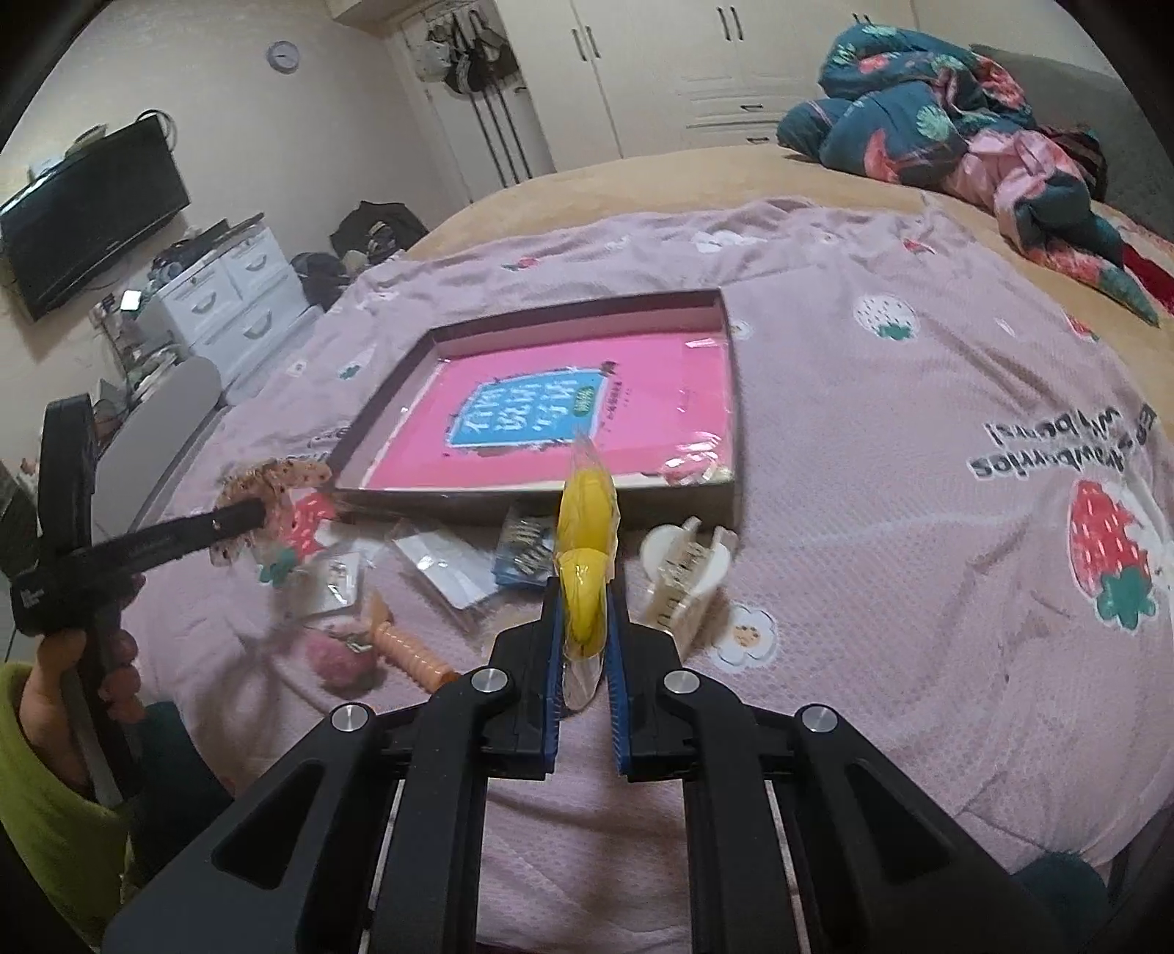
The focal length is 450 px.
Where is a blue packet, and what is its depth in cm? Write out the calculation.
Pixel: (523, 551)
Opposite edges: (521, 588), (525, 516)
Size in pixels = √((525 - 521)² + (588 - 516)²) = 72 px
Physical size ≈ 4.0 cm
Depth = focal length · physical size / size in pixels = 450 · 4.0 / 72 = 25.0 cm
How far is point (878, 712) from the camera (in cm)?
14.1
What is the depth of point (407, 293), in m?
0.649
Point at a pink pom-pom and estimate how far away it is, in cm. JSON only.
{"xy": [340, 657], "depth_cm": 20.6}
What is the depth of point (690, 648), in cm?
19.6
